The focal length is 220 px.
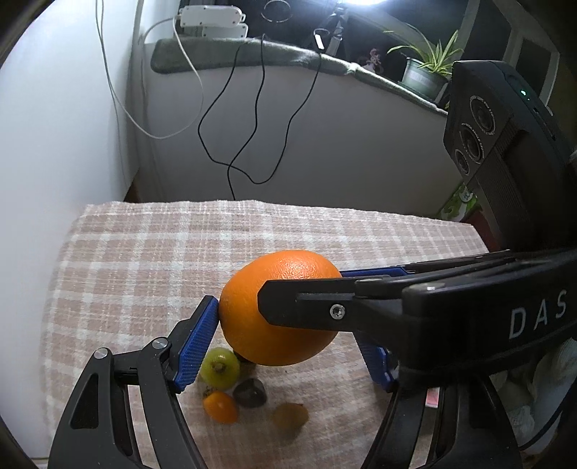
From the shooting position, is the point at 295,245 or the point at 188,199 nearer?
the point at 295,245

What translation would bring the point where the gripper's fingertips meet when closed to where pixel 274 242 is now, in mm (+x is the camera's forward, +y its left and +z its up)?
(117, 10, 32)

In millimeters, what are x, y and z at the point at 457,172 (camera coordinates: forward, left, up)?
(668, -714, 276)

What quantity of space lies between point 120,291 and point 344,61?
0.571m

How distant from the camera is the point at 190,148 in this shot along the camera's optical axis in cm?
44.6

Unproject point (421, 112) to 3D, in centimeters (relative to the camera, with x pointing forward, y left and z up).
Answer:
(45.8, -39.2, 36.2)

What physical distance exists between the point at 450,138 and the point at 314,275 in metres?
0.121

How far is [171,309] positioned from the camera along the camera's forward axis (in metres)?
0.173

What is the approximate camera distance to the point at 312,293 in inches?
3.01

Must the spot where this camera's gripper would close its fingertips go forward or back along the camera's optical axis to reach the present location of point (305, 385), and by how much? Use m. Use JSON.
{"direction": "forward", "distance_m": 0.029}

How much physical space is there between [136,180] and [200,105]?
280 millimetres

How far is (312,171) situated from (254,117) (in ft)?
0.759

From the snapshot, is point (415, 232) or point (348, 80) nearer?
point (415, 232)

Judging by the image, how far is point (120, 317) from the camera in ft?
0.496

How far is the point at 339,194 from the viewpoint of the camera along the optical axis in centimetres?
67.5

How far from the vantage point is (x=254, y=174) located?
1.812ft

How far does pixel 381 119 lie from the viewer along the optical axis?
47.4cm

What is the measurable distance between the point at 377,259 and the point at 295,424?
21.8cm

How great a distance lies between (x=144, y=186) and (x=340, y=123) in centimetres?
53.8

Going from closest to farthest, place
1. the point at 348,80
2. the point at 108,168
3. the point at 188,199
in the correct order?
the point at 108,168 → the point at 348,80 → the point at 188,199

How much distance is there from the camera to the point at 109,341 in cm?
13.3

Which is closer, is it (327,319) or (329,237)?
(327,319)

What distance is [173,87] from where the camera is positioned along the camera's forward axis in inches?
12.99

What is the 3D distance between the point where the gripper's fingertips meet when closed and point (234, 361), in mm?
69

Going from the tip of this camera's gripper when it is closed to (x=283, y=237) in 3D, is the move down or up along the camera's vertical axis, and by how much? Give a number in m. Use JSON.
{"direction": "up", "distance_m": 0.037}

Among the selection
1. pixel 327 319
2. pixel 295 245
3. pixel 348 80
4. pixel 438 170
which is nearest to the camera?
pixel 327 319

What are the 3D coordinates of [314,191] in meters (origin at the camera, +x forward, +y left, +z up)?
(0.647, -0.092, 0.147)
